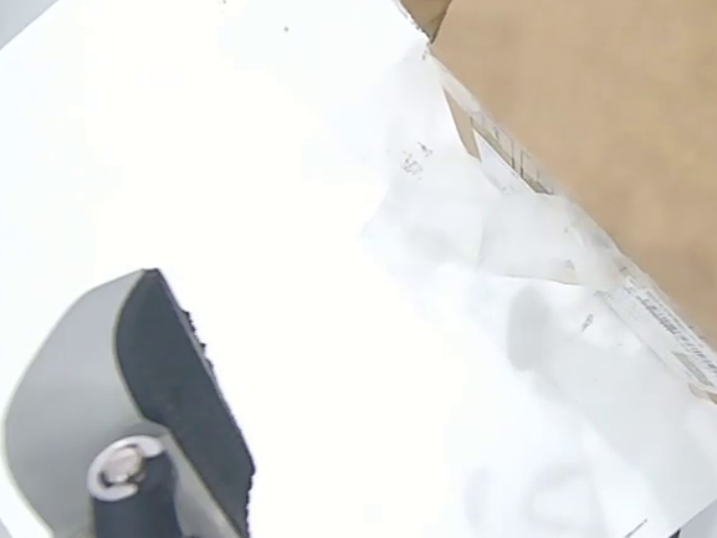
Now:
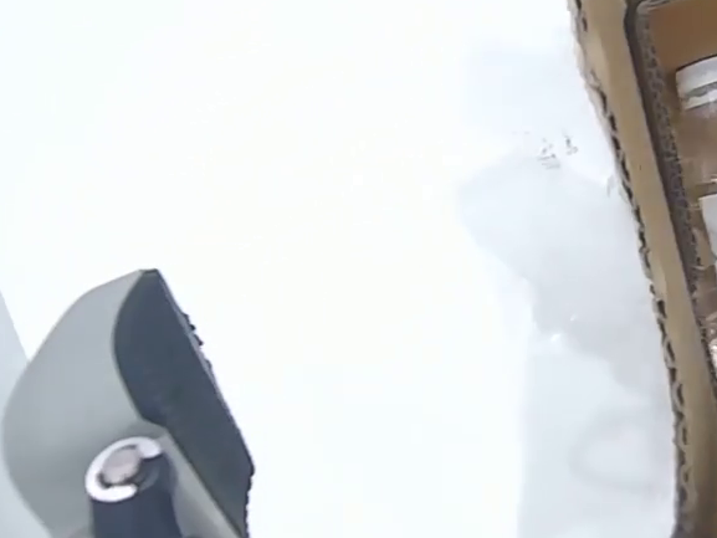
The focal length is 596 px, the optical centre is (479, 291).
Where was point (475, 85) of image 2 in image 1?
[341, 129]
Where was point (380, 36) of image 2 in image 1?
[255, 115]
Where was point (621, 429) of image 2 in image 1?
[551, 371]
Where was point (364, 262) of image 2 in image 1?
[288, 301]
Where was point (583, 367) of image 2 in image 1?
[500, 328]
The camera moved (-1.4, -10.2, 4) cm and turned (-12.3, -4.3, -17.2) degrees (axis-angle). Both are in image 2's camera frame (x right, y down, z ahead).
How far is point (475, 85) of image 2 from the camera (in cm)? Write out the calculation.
Same point in image 1: (341, 129)
Lens distortion: small
Corrected for the turn = (341, 129) rotated by (12.3, 4.3, 17.2) degrees = (455, -46)
Shift in y = -46 - 85 = -131 px
Pixels from centre = -46 - 291 = -337 px
Depth = (focal length * move down - pixels from centre * move ahead) / shift = (596 * (-10.2) - (-337) * 4) / (-131) = (-6079.2 - (-1348)) / (-131) = -4731.2 / (-131) = 36.1 cm
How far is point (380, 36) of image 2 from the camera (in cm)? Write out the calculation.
Same point in image 1: (255, 115)
Lens distortion: small
Corrected for the turn = (255, 115) rotated by (12.3, 4.3, 17.2) degrees = (370, -87)
Shift in y = -87 - 36 = -123 px
Pixels from centre = -87 - 291 = -378 px
Depth = (focal length * move down - pixels from centre * move ahead) / shift = (596 * (-10.2) - (-378) * 4) / (-123) = (-6079.2 - (-1512)) / (-123) = -4567.2 / (-123) = 37.1 cm
